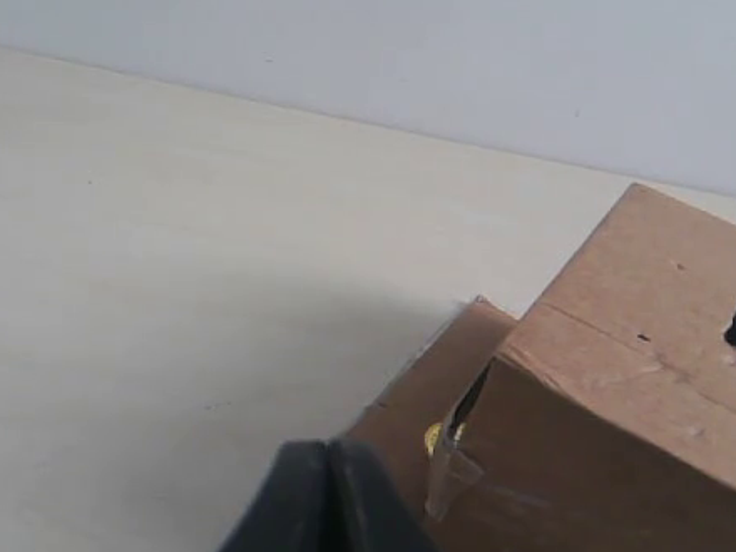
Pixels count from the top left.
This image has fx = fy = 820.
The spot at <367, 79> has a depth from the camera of 66 cm.
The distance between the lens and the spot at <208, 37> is 64 cm.
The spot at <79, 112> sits 58 cm from the camera.
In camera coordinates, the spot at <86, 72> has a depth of 64 cm.
